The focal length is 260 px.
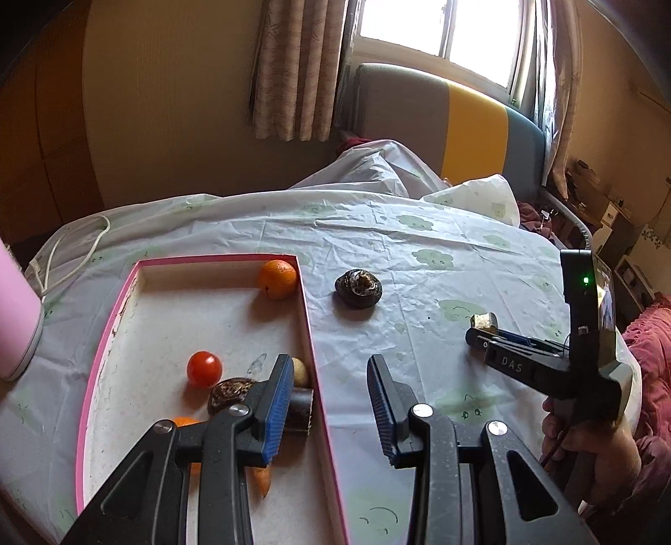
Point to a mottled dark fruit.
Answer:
[229,392]

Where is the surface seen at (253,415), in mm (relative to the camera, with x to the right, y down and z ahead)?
(-25, 40, 76)

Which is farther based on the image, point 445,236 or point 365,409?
point 445,236

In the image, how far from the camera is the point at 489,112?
800 mm

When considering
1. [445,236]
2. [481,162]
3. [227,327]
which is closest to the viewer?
[227,327]

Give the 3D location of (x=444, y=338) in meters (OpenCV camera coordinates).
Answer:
(0.122, 0.049, 0.252)

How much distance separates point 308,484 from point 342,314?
0.538 ft

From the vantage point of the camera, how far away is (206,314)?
0.233 metres

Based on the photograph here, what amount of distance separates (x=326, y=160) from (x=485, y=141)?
30.13 inches

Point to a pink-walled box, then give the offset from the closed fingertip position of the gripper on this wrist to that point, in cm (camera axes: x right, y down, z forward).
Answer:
[308,357], offset (-1.6, 1.6, 6.8)

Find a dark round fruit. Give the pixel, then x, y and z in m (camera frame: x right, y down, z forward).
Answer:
[359, 287], at (0.030, -0.005, 0.259)

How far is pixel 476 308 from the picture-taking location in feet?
0.947

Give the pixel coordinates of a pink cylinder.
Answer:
(17, 319)

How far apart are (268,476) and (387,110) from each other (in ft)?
3.579

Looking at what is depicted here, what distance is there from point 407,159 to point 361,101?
1.186 ft

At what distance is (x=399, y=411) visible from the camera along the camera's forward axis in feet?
0.247

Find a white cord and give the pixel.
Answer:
[93, 252]

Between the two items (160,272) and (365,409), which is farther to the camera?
(160,272)

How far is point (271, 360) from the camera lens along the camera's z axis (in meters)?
0.210

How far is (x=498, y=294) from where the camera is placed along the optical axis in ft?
1.028

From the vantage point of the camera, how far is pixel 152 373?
0.178 meters

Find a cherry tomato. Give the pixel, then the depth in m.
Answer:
(204, 369), 0.172 m

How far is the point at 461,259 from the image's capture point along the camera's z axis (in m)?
0.358
